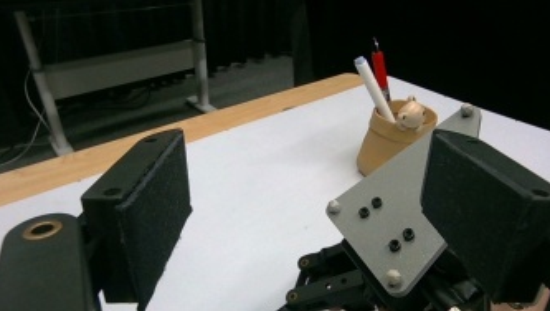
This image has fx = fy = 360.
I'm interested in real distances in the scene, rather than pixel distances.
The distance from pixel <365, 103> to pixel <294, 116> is 14.4 cm.
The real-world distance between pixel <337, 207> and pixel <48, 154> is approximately 183.4 cm.
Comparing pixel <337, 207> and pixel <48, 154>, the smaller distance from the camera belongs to pixel <337, 207>.
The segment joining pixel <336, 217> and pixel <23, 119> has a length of 188.9 cm.
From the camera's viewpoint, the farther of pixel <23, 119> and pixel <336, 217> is pixel <23, 119>.
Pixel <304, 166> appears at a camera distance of 45.1 cm.
